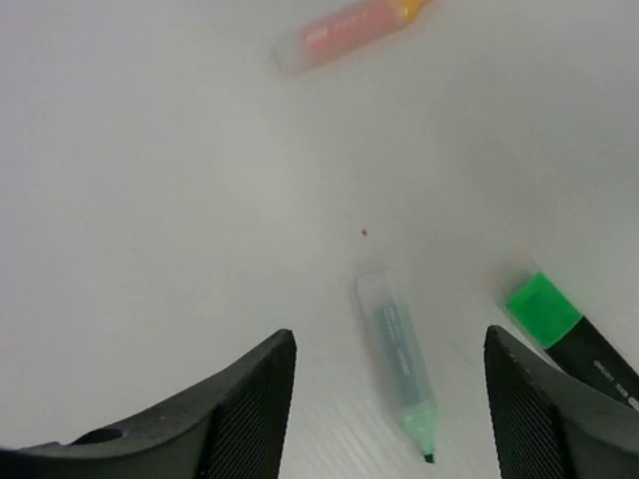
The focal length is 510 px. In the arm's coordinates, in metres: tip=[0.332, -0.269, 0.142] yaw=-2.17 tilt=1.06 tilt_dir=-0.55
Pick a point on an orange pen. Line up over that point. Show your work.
Orange pen: at (393, 8)
Going straight down, the gripper lands at: (410, 351)
Error right in the picture ≈ -0.007 m
Error up in the picture ≈ 0.196 m
Picture right, in the arm's axes = (cos(yaw), sin(yaw)) = (cos(-2.17), sin(-2.17)) = (-0.564, -0.826)
Picture up, in the arm's axes = (-sin(yaw), cos(yaw)) = (0.826, -0.564)
Move = error right × picture right + error up × picture up = -0.007 × (-0.564, -0.826) + 0.196 × (0.826, -0.564) = (0.166, -0.105) m
Goal = tip + move = (0.332, -0.269) + (0.166, -0.105) = (0.498, -0.374) m
Length of the move = √(0.166² + (-0.105)²) = 0.196 m
Lined up to begin with (within 0.02 m)? 0.196 ≥ 0.02, so no
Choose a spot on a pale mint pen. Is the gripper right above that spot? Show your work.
Pale mint pen: at (388, 324)
Going straight down, the gripper lands at: (410, 351)
Error right in the picture ≈ -0.012 m
Error up in the picture ≈ 0.015 m
Picture right, in the arm's axes = (cos(yaw), sin(yaw)) = (cos(-2.17), sin(-2.17)) = (-0.564, -0.826)
Picture up, in the arm's axes = (-sin(yaw), cos(yaw)) = (0.826, -0.564)
Move = error right × picture right + error up × picture up = -0.012 × (-0.564, -0.826) + 0.015 × (0.826, -0.564) = (0.019, 0.001) m
Goal = tip + move = (0.332, -0.269) + (0.019, 0.001) = (0.351, -0.268) m
Length of the move = √(0.019² + 0.001²) = 0.019 m
Lined up (within 0.02 m)? 0.019 < 0.02, so yes
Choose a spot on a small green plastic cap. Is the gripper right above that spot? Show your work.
Small green plastic cap: at (539, 306)
Going straight down, the gripper lands at: (410, 351)
Error right in the picture ≈ 0.067 m
Error up in the picture ≈ 0.022 m
Picture right, in the arm's axes = (cos(yaw), sin(yaw)) = (cos(-2.17), sin(-2.17)) = (-0.564, -0.826)
Picture up, in the arm's axes = (-sin(yaw), cos(yaw)) = (0.826, -0.564)
Move = error right × picture right + error up × picture up = 0.067 × (-0.564, -0.826) + 0.022 × (0.826, -0.564) = (-0.020, -0.068) m
Goal = tip + move = (0.332, -0.269) + (-0.020, -0.068) = (0.312, -0.337) m
Length of the move = √((-0.020)² + (-0.068)²) = 0.071 m
Lined up (within 0.02 m)? 0.071 ≥ 0.02, so no
